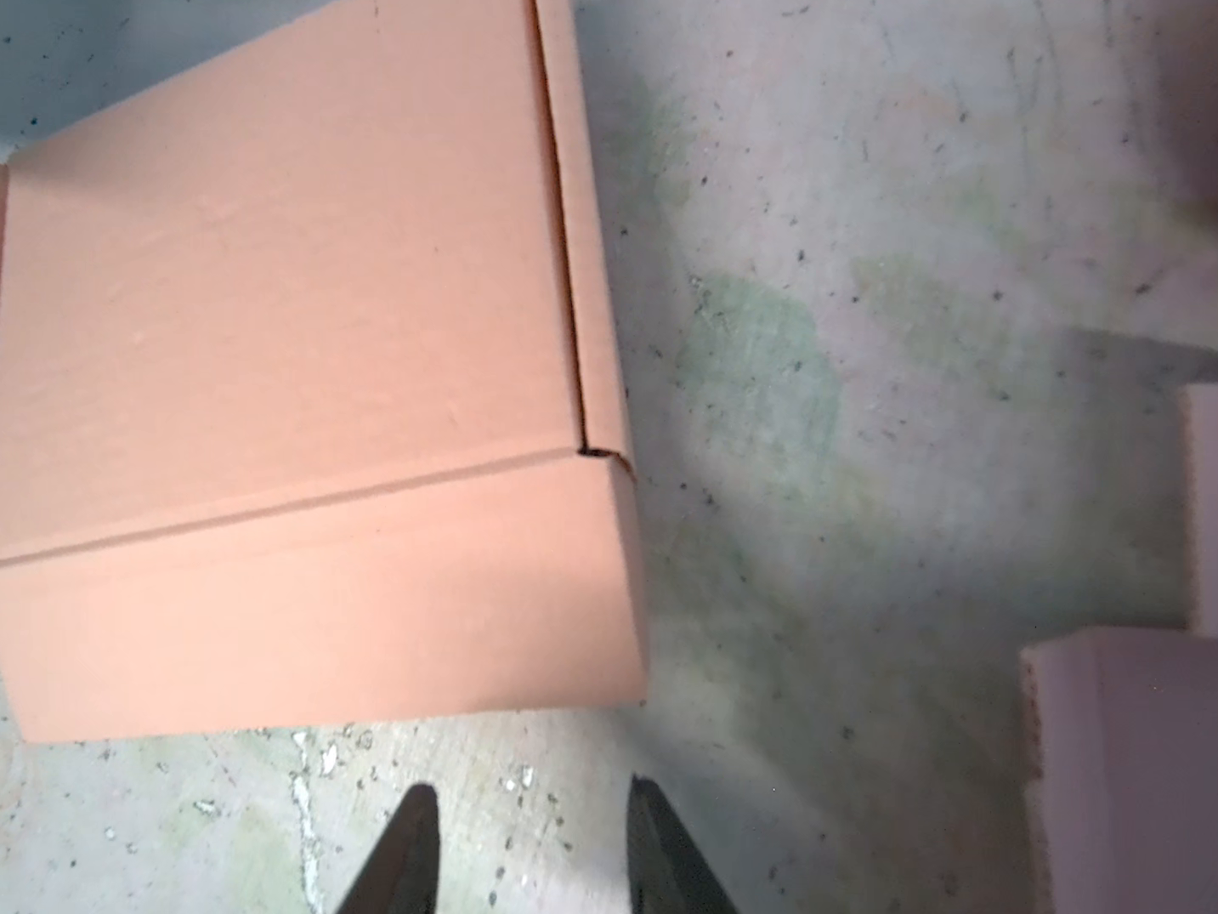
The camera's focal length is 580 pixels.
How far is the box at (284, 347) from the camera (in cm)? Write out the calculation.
Physical size ≈ 13.7 cm
Endpoints: (264, 38), (309, 722)
Size in pixels = √((309 − 264)² + (722 − 38)²) = 685 px
Depth = focal length × physical size / size in pixels = 580 × 13.7 / 685 = 11.6 cm
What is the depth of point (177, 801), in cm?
16.0
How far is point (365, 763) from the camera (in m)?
0.145
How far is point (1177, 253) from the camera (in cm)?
10.9
